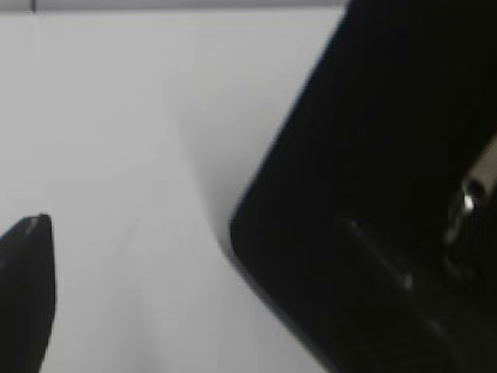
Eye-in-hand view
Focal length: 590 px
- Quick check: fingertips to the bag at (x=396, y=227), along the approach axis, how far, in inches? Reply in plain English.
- The remaining forward travel before the fingers are even with the bag at (x=396, y=227) is 2.7 inches.
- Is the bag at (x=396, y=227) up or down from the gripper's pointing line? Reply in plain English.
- In the gripper's own frame, pointing straight at the bag at (x=396, y=227) requires the gripper to move down.
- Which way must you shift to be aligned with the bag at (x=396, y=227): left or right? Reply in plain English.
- For alignment with the bag at (x=396, y=227), the direction of travel is right.
